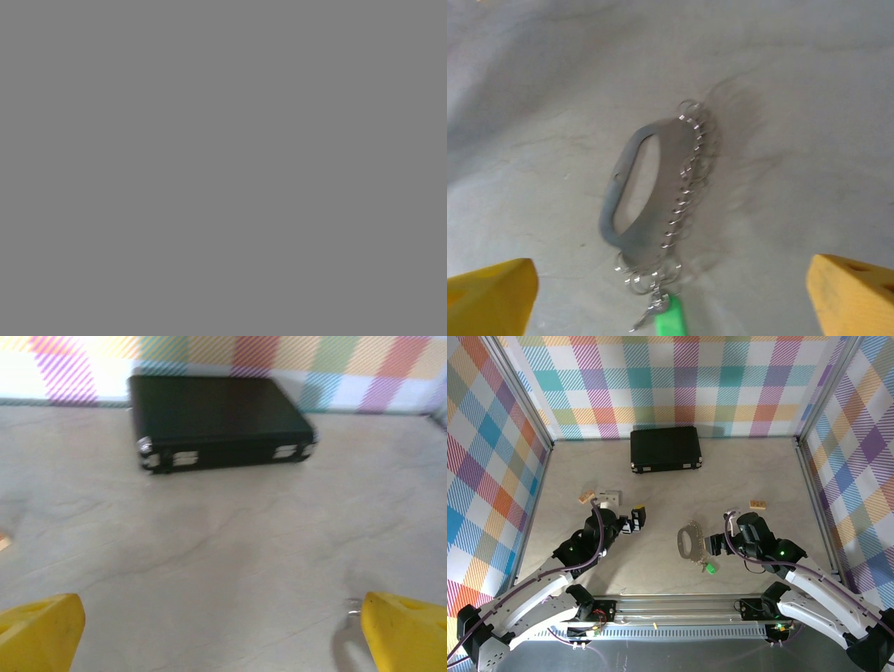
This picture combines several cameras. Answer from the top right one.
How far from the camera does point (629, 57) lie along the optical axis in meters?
0.32

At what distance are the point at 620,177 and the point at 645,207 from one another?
42mm

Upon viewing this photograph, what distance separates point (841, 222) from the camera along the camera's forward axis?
0.21 metres

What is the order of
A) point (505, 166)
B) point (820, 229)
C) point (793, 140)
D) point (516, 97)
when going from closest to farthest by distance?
1. point (820, 229)
2. point (793, 140)
3. point (505, 166)
4. point (516, 97)

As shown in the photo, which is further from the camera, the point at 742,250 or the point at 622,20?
the point at 622,20

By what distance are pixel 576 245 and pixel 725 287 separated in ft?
0.47

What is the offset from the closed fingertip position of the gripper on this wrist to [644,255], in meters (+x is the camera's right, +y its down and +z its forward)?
(-0.022, 0.042, 0.150)

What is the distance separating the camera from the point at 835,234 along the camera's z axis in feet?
0.68

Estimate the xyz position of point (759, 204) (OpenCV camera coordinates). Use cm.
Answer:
(7.7, 3.0, 22.9)

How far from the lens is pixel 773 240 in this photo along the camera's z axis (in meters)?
0.22

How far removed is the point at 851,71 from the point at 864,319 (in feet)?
0.79

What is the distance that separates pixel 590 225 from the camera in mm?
267

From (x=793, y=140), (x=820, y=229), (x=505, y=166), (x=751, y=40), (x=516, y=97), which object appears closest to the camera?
(x=820, y=229)

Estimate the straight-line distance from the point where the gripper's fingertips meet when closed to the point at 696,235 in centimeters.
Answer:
14.7

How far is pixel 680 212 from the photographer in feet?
0.81

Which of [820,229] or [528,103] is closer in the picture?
[820,229]

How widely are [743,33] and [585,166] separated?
0.22m

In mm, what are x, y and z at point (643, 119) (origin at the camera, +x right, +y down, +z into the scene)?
(-25, -52, 287)

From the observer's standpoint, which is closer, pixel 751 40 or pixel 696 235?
pixel 696 235

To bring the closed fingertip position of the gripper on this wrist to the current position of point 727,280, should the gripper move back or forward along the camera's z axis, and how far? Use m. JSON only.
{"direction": "forward", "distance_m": 0.126}

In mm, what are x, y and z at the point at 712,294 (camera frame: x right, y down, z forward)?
(36, 99, 218)

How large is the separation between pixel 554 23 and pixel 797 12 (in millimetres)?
308

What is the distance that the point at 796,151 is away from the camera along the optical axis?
0.765ft

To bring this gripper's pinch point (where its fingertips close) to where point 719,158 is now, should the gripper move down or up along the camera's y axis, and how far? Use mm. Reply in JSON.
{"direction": "up", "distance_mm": 44}

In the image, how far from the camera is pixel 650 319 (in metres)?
0.23

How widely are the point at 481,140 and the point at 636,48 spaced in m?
0.23

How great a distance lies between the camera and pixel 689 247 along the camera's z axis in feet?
0.77
